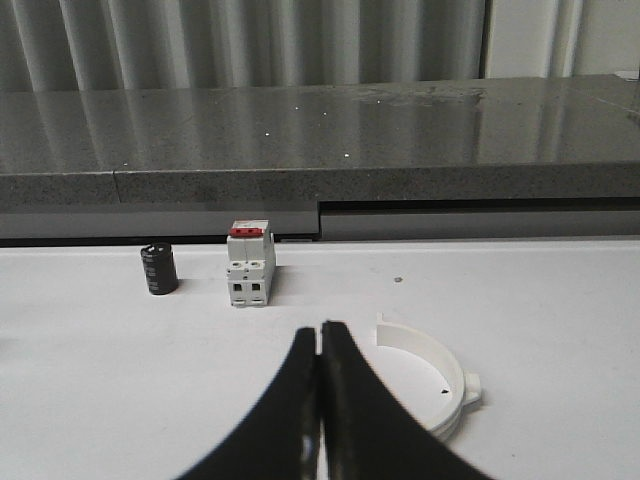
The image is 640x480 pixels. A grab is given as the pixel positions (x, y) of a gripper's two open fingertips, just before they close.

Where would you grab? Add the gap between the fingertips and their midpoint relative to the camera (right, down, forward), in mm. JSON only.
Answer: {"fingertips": [[426, 370], [461, 363]], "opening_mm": 30, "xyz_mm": [98, 108, 383]}

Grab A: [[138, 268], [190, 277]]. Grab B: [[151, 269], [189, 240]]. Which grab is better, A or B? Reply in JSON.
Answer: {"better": "A", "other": "finger_hits_object"}

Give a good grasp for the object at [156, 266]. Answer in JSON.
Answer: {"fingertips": [[134, 280], [186, 270]]}

